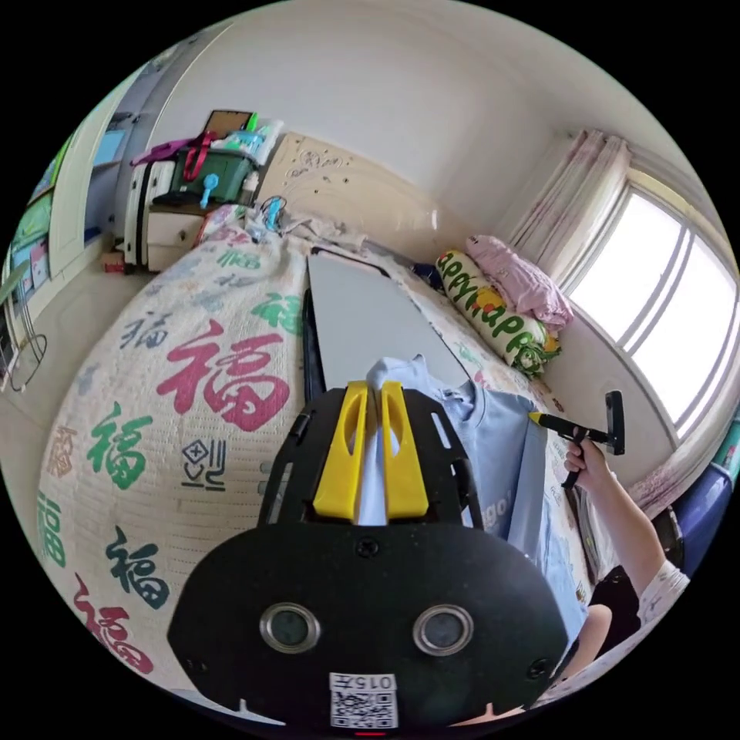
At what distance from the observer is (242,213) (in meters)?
1.305

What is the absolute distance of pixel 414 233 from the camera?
91.83 inches

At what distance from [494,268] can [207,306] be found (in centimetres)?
226.8

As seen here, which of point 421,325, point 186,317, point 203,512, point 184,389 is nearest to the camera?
point 203,512

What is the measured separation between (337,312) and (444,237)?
2.487 metres

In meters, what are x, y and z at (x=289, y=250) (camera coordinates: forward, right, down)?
(1.200, -0.531, -0.810)

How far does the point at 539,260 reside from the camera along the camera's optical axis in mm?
1942

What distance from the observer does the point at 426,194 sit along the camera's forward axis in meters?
2.011

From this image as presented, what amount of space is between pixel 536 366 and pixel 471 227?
205.4 cm

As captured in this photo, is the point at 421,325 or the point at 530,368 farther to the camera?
the point at 530,368

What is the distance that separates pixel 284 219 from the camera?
153.3cm

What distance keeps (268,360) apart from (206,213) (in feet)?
5.743

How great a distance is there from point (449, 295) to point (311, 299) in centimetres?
182.2

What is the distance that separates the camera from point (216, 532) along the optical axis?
0.249 metres

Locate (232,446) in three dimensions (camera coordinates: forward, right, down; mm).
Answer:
(371, -281, 139)

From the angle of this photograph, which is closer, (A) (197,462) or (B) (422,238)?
(A) (197,462)

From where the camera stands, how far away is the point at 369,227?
2.170m

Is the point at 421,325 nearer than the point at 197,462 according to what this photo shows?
No

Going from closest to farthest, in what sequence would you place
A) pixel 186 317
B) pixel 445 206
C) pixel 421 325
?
1. pixel 186 317
2. pixel 421 325
3. pixel 445 206

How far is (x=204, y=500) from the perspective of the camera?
0.900ft

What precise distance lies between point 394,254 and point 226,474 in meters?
2.733

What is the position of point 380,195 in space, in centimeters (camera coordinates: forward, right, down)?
(192.8, 9.1, -203.1)

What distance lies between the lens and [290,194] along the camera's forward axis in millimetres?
1685
